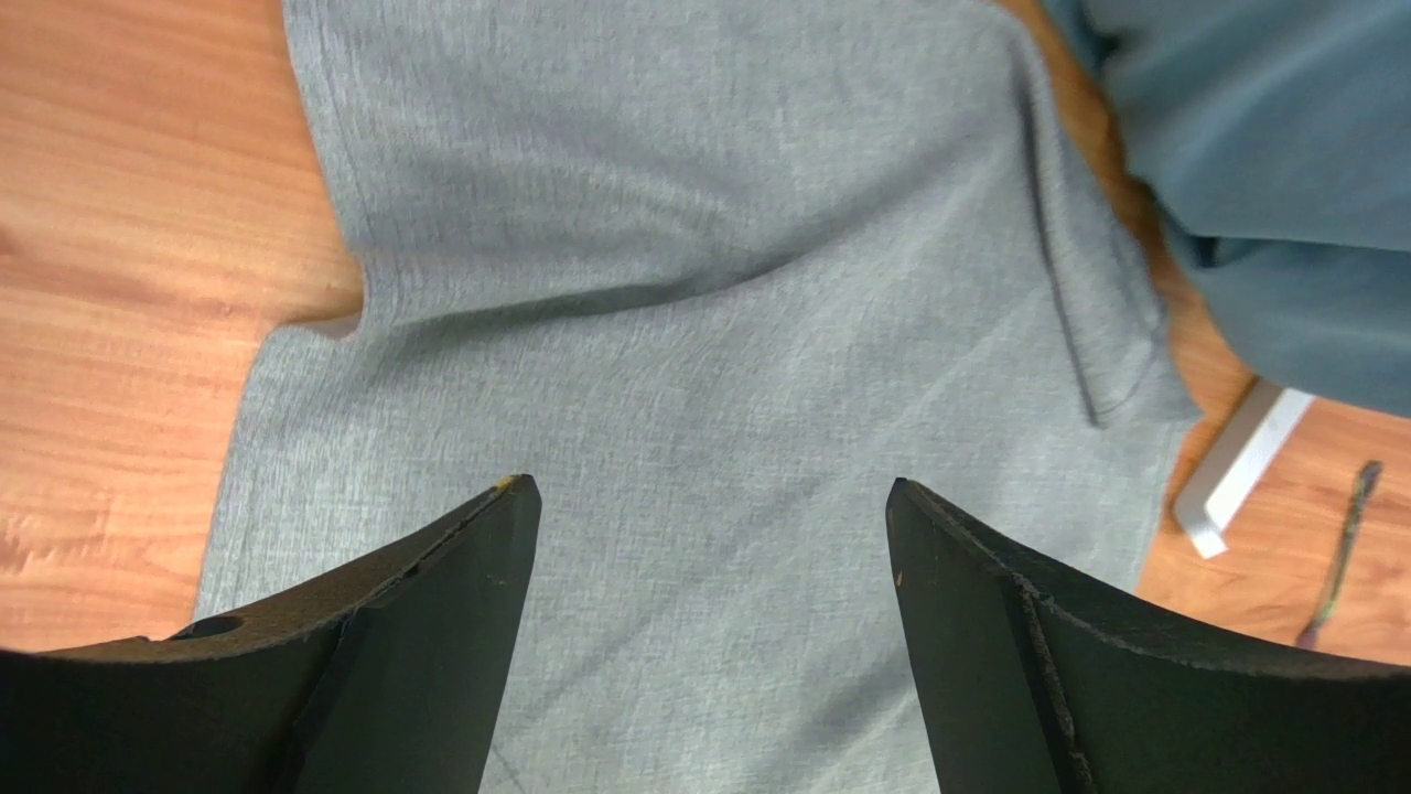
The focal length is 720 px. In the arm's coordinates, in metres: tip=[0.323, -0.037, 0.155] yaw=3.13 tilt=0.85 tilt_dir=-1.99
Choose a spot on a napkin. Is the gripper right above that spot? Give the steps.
Napkin: pixel (696, 314)
Going straight down, the gripper lands at: (561, 411)
Offset right in the image ≈ 0.056 m
Offset up in the image ≈ 0.039 m
Image right, in the arm's axes = (cos(yaw), sin(yaw)) = (cos(3.13), sin(3.13)) = (-1.000, 0.012)
Image up, in the arm's axes = (-sin(yaw), cos(yaw)) = (-0.012, -1.000)
Move = offset right × image right + offset up × image up = 0.056 × (-1.000, 0.012) + 0.039 × (-0.012, -1.000) = (-0.056, -0.038) m
New position = tip + move = (0.323, -0.037) + (-0.056, -0.038) = (0.267, -0.075) m
Length of the move = √((-0.056)² + (-0.038)²) = 0.068 m
Lined up (within 0.02 m)? 0.068 ≥ 0.02, so no
